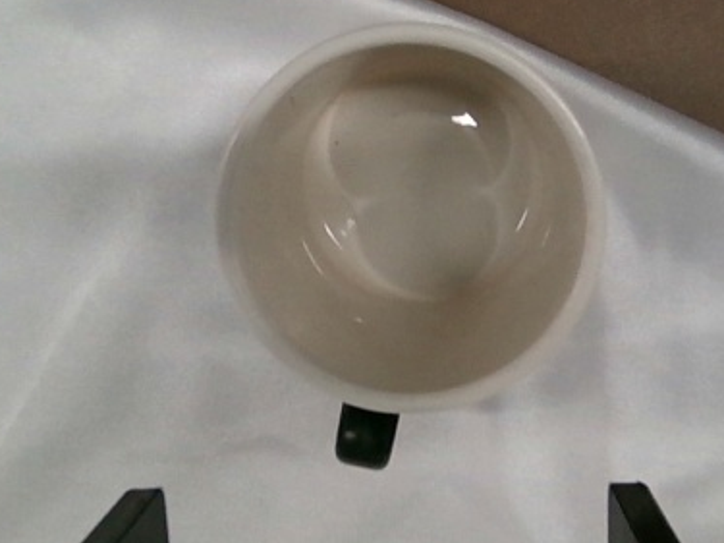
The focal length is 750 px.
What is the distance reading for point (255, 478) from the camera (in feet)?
0.953

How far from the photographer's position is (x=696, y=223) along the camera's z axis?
0.815ft

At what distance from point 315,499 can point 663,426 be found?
132 mm

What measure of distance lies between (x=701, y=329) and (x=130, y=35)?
0.739ft

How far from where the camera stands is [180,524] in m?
0.299

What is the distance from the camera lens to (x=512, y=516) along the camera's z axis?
0.280 metres

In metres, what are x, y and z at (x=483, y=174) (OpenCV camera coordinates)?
(0.042, -0.033, 0.253)

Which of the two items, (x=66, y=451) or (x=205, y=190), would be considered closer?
(x=205, y=190)

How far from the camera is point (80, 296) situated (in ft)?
0.934

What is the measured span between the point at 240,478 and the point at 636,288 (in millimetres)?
162

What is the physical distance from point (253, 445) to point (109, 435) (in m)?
0.055

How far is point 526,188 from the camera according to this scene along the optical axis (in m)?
0.251

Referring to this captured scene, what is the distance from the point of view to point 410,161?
0.256 m

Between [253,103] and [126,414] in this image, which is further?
[126,414]

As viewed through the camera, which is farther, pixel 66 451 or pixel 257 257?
pixel 66 451

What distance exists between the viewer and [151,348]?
286 mm

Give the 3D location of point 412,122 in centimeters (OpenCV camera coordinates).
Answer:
(1.7, -5.1, 25.3)

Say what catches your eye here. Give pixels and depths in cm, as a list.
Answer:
- mug (412, 242): 26.2 cm
